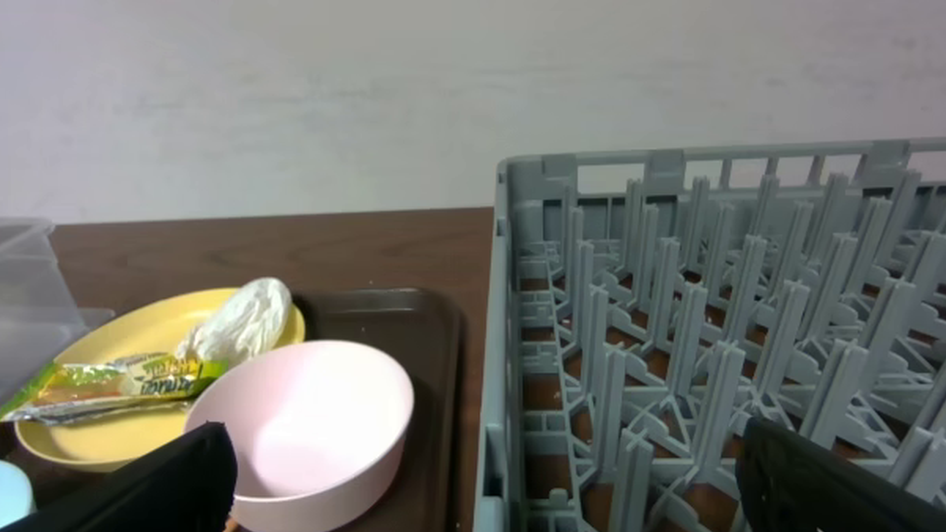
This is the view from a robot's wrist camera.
Query: Check whether the yellow plate seen at (93, 446) sits less than 54 cm away from the jaw tips. Answer yes or no.
Result: Yes.
Query: Along the approach vector, what's the offset from the TCP to the pink bowl seen at (314, 402)? Tell me briefly.
Result: 18.4 cm from the fingertips.
Query: To get my fingers lined up with the pink bowl seen at (314, 402), which way and how far do I move sideways? Tell me briefly.
Result: 10.1 cm to the left, more or less.
